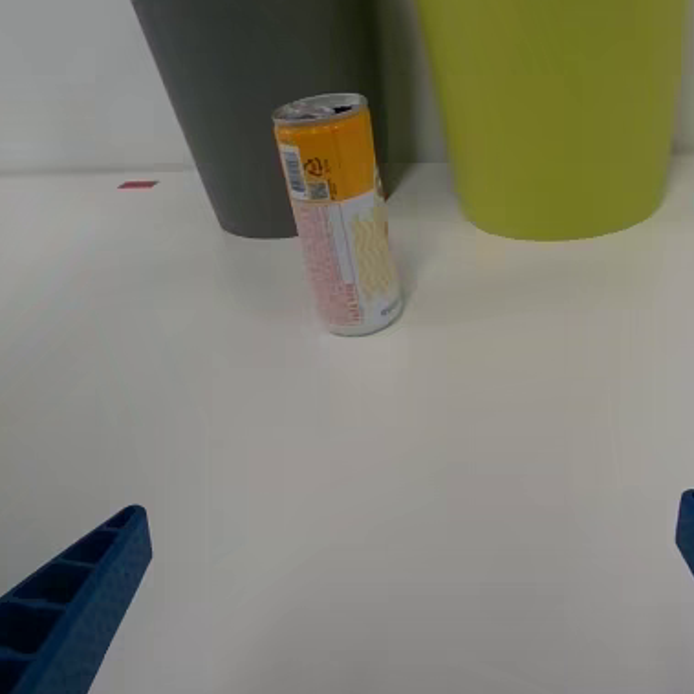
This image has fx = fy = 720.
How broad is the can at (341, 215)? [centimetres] 5.2
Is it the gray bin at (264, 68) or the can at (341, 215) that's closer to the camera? can
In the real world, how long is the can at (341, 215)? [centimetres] 14.1
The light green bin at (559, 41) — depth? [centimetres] 43.0
